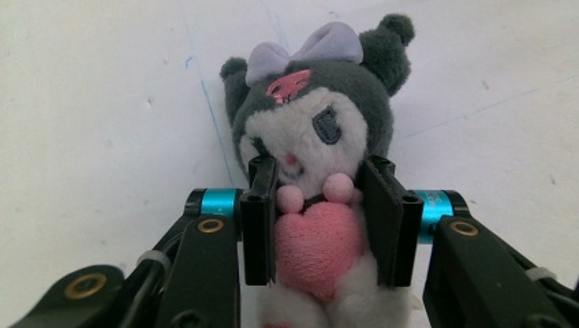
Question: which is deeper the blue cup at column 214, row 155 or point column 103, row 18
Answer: I can't answer that: there isn't a blue cup in the photo.

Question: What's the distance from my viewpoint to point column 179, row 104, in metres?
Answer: 0.170 m.

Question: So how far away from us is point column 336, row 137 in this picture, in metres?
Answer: 0.082 m.

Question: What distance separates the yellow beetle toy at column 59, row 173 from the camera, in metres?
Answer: I can't spot any yellow beetle toy.

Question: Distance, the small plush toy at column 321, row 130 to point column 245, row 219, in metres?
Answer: 0.031 m.

